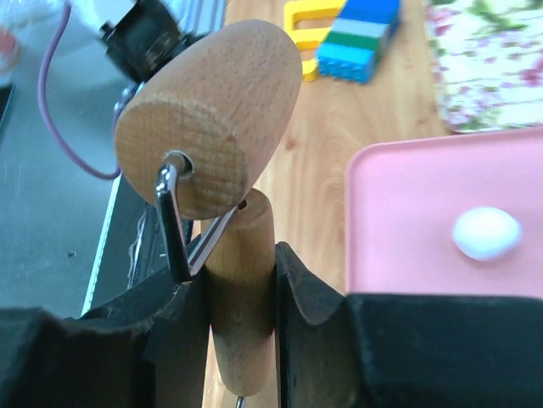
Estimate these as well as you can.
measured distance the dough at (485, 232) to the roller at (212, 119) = 0.29 metres
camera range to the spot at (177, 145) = 0.07 metres
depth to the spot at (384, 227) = 0.35 metres
